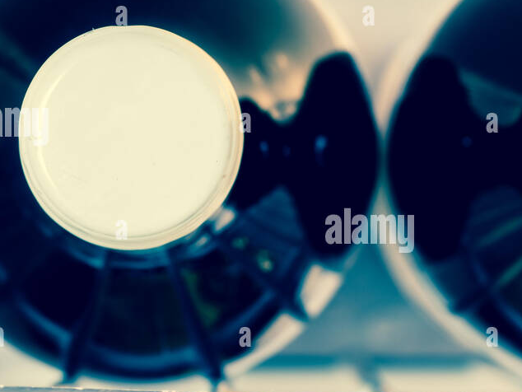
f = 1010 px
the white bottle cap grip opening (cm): 3.0
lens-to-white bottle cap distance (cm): 13.4
